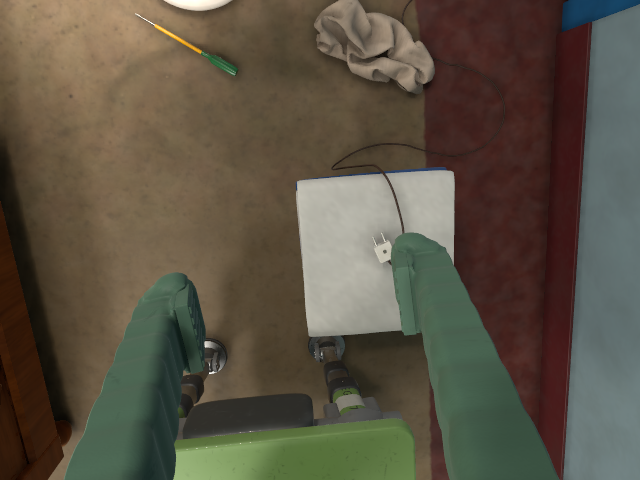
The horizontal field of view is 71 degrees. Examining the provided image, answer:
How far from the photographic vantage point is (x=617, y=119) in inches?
34.69

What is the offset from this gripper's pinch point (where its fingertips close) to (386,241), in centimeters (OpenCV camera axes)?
(12.6, -2.4, 54.0)

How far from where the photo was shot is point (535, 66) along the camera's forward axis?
1.059m

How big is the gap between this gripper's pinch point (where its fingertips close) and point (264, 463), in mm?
541

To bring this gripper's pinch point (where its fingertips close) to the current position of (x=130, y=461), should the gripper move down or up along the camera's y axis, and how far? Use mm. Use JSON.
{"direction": "down", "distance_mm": 23}

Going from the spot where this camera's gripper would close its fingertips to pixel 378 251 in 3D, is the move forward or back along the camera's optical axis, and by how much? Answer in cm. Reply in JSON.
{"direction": "forward", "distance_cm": 53.9}

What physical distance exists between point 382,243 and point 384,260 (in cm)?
3.0

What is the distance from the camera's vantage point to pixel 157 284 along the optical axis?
0.708 ft

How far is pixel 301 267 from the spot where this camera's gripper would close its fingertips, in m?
0.912

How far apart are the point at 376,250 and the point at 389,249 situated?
0.022 m

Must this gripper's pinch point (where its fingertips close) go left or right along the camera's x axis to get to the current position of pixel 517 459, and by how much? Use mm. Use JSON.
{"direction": "right", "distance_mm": 48}

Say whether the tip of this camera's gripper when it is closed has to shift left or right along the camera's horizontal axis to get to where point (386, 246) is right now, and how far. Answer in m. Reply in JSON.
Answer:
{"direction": "right", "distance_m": 0.125}

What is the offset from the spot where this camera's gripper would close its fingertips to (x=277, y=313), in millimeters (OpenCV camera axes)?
(-99, 164, 935)

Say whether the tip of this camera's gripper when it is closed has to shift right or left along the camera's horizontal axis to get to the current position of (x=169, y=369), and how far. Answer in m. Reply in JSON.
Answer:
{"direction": "left", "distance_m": 0.042}

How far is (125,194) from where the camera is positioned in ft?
3.527

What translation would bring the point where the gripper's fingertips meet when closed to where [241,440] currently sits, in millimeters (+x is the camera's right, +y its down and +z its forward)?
(-105, 270, 435)

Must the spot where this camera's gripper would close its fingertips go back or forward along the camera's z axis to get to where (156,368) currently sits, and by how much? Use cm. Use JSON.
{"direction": "back", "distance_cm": 8.7}

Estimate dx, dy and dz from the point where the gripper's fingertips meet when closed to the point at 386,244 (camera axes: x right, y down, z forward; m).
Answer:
(0.125, -0.019, 0.537)

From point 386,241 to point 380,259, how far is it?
0.033 metres

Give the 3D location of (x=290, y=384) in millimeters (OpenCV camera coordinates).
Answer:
(-80, 391, 1217)
